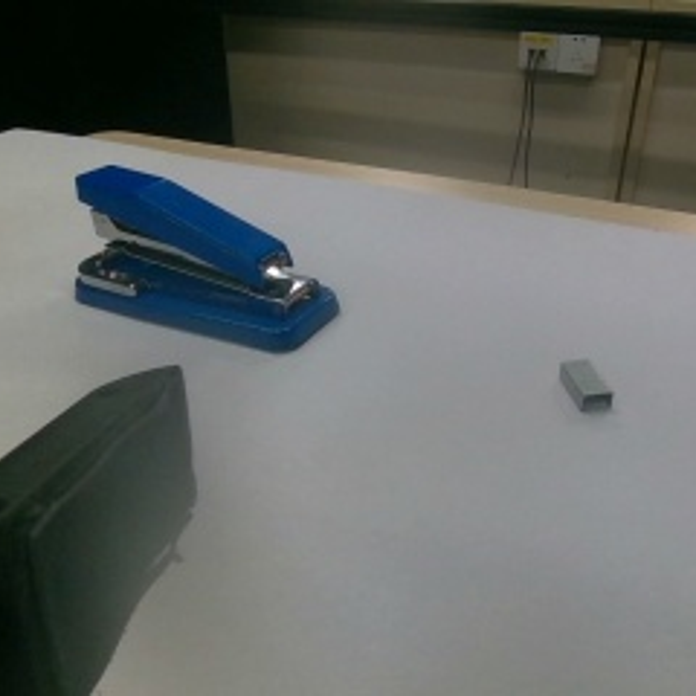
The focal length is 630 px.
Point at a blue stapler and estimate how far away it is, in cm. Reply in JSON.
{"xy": [187, 271], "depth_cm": 29.8}
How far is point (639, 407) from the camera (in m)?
0.25
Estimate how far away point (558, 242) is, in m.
0.38
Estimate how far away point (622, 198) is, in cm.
148.3
